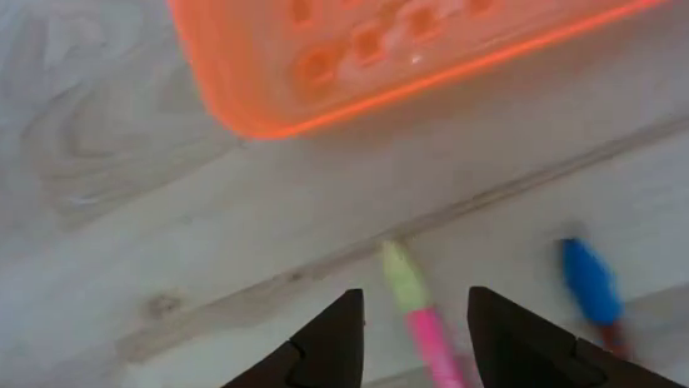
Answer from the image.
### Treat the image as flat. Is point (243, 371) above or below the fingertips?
Below

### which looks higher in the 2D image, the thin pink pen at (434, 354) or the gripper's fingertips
The gripper's fingertips

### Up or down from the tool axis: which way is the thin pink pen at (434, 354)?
Down

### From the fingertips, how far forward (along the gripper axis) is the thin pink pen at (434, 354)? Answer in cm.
Roughly 2.1 cm

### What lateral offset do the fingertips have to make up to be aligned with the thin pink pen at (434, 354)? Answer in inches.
0.4 in to the right

